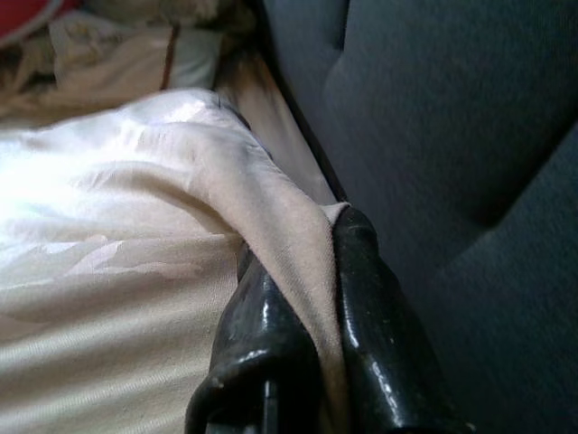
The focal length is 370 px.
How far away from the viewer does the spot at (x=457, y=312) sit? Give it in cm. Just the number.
26.4
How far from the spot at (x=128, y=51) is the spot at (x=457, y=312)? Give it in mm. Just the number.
653
